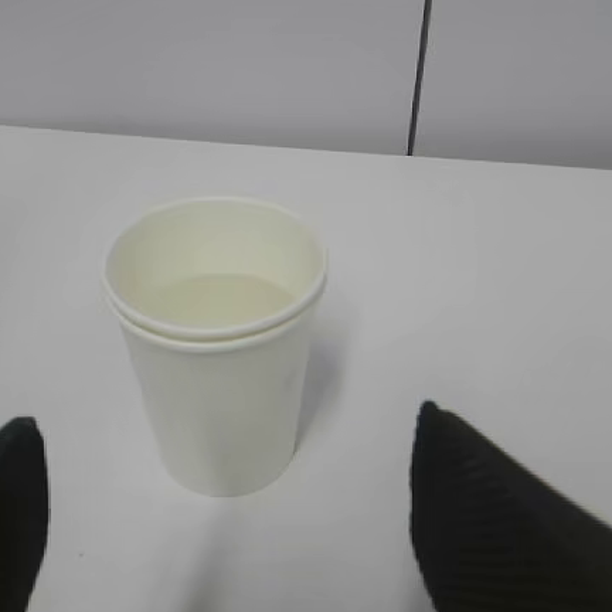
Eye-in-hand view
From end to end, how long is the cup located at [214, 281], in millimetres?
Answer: 105 mm
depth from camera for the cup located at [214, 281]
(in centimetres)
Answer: 25.5 cm
